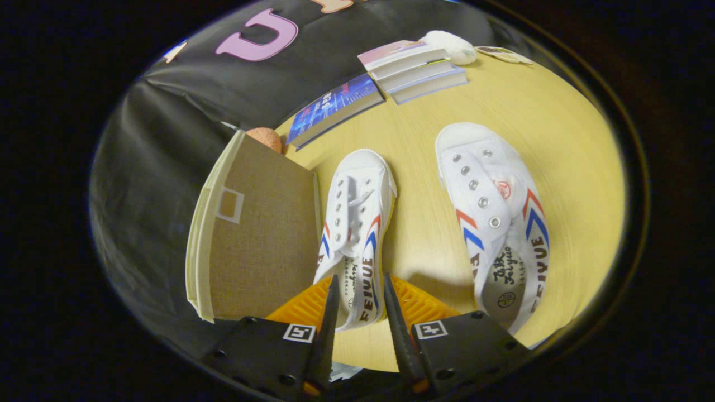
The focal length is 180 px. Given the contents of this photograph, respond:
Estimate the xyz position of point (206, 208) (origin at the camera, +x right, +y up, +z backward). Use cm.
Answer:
(-15.3, 0.0, -13.2)

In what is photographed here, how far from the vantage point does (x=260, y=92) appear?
54.8 cm

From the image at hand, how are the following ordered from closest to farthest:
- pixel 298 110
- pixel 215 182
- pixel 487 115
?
pixel 215 182 < pixel 487 115 < pixel 298 110

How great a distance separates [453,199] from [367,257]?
0.096m

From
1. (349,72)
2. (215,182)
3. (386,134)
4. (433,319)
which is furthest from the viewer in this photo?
(349,72)

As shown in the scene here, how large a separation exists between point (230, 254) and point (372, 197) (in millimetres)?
162

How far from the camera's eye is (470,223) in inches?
4.85

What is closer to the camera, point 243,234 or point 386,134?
point 243,234

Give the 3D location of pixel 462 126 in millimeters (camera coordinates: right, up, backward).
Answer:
(109, 102, -158)

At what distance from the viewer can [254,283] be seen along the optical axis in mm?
148

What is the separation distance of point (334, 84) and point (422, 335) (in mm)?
849

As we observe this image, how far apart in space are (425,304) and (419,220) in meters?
0.127

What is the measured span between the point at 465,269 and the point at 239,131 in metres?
0.349

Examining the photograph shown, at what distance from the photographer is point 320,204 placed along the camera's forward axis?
31.0cm

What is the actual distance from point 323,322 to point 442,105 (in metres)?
0.352

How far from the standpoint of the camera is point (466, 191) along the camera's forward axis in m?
0.132

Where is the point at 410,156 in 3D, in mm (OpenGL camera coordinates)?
(69, 84, -244)

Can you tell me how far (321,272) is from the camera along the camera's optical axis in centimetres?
18.8

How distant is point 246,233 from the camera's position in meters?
0.167

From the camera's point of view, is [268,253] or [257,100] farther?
[257,100]

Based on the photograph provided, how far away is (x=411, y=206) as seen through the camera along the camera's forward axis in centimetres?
21.6

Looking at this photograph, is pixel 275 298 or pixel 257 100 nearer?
pixel 275 298

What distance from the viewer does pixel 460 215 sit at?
0.440ft
